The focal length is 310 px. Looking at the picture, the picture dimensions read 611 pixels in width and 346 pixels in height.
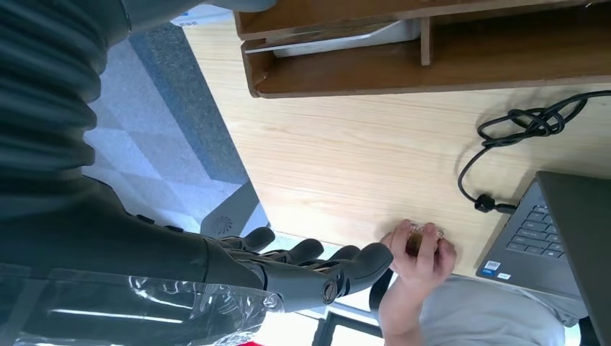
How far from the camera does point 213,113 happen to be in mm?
1690

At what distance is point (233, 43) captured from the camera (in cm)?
33.8

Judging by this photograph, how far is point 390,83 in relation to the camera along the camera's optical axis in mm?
154

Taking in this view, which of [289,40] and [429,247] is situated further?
[429,247]

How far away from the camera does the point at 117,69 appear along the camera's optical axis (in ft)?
5.533

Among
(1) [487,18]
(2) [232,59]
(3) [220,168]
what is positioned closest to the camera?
(1) [487,18]

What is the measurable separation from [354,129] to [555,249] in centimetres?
30.2

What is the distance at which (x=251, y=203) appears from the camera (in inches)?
56.91

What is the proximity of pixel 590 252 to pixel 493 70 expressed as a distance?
0.636 ft

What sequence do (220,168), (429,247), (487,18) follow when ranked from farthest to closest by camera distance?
(220,168) > (429,247) > (487,18)

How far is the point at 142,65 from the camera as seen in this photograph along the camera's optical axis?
159.7 cm

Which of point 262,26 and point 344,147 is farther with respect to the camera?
point 344,147

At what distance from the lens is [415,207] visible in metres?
0.445

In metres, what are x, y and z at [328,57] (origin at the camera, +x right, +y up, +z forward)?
(0.015, 0.074, 0.191)

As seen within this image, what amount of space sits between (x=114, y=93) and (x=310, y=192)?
73.59 inches

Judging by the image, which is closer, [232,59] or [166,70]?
[232,59]

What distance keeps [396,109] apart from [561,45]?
19.6 centimetres

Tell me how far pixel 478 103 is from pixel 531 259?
0.902 feet

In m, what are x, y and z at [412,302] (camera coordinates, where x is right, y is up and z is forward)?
(0.189, -0.220, 0.540)

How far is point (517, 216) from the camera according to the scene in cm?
37.0

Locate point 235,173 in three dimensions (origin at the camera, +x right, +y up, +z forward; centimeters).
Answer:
(-46.0, 2.4, 208.6)

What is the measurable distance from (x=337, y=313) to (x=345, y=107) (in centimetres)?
365.5

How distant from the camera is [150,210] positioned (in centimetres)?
326.2
